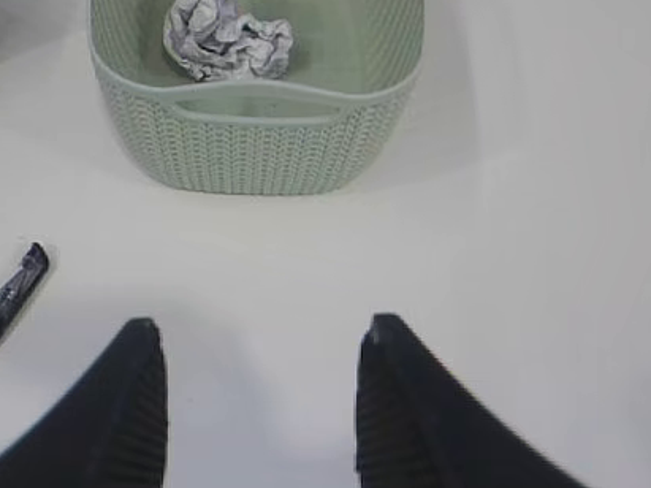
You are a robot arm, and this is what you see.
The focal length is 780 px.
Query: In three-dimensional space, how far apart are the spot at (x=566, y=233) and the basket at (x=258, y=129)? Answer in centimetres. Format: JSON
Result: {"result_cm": 17.2}
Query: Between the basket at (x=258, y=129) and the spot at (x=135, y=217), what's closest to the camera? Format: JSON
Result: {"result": "basket at (x=258, y=129)"}
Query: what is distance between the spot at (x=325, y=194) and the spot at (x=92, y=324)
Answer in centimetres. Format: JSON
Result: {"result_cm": 13.3}
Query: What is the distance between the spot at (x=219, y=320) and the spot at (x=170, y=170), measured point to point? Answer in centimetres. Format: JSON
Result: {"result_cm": 7.7}
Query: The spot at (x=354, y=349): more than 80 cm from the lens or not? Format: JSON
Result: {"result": false}
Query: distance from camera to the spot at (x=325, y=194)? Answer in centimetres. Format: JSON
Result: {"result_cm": 40.3}
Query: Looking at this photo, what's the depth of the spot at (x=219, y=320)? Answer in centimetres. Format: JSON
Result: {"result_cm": 36.1}
